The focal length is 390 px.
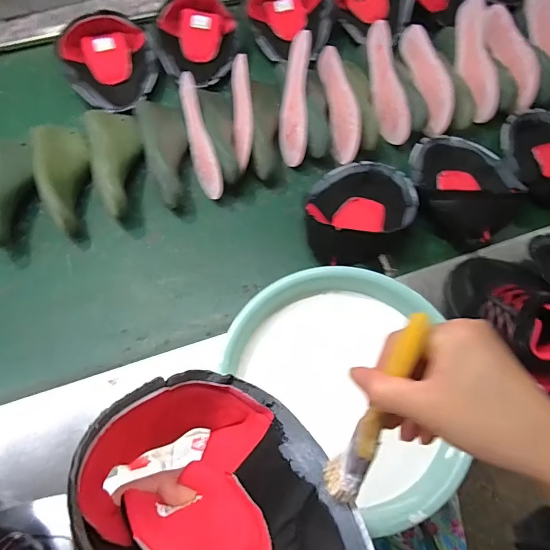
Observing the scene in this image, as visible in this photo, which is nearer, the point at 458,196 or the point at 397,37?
the point at 458,196

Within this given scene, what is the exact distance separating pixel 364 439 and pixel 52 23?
1073 mm

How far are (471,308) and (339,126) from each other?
0.419 m

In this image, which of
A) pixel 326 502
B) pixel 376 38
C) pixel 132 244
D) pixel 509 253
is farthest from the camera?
pixel 376 38

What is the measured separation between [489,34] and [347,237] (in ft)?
1.919

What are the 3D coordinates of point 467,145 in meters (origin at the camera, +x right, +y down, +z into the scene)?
(0.369, -0.248, 0.756)

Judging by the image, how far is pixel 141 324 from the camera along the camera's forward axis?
25.97 inches

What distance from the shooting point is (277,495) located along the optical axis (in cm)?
30.7

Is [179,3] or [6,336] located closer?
[6,336]

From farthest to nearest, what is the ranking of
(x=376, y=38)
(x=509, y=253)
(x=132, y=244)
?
(x=376, y=38) > (x=132, y=244) > (x=509, y=253)

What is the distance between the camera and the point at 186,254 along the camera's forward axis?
27.79 inches

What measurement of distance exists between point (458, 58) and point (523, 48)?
124 mm

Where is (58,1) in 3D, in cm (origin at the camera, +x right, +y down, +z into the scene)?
(-48.5, -61.2, 88.2)

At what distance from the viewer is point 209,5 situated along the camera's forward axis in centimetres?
84.5

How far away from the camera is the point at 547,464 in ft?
0.684

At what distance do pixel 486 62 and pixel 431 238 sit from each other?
387 mm

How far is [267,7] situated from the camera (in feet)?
2.983

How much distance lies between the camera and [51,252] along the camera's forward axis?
0.703 m

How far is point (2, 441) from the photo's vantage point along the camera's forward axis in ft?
1.852

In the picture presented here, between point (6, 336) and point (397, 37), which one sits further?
point (397, 37)

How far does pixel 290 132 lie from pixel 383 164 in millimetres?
190

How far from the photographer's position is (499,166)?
0.731 meters

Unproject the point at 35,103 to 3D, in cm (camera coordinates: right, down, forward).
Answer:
(-50.6, -36.3, 83.4)
